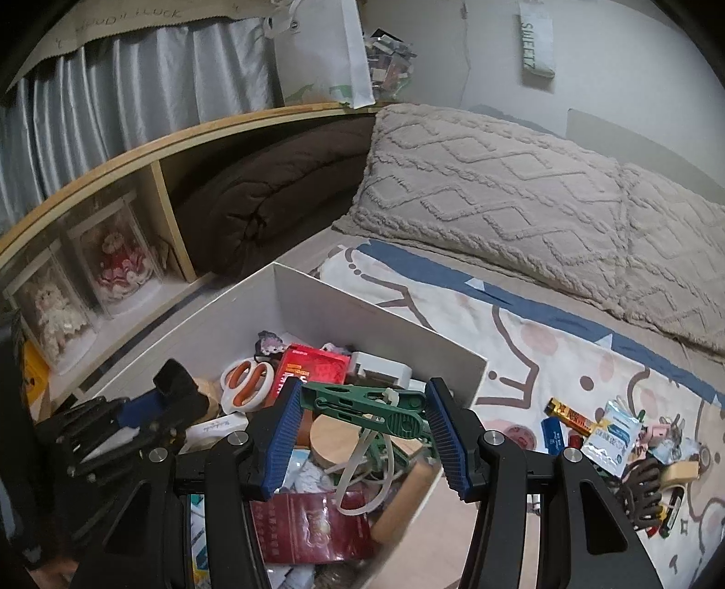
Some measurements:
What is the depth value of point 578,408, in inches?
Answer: about 10.2 in
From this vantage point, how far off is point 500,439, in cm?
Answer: about 7.0 cm
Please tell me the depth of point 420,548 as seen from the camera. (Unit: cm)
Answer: about 17.2 cm
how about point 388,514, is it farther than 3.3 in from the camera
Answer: yes
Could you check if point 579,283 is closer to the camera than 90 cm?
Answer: yes
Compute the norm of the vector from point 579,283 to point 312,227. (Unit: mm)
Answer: about 581 mm
